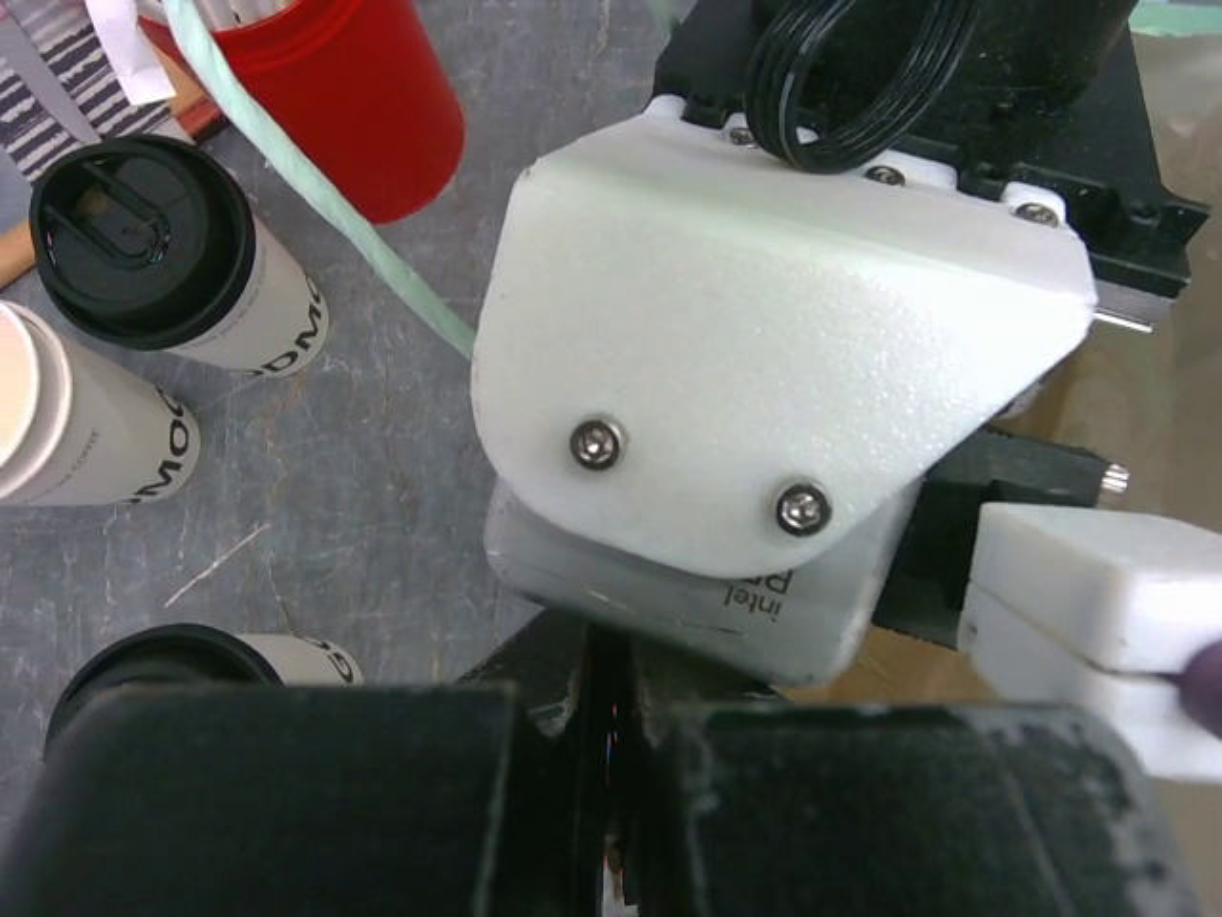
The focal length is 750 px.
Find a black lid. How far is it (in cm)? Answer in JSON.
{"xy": [142, 224], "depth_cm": 29.6}
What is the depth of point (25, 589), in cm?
40.2
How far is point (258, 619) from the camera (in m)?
0.393
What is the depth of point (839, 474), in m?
0.076
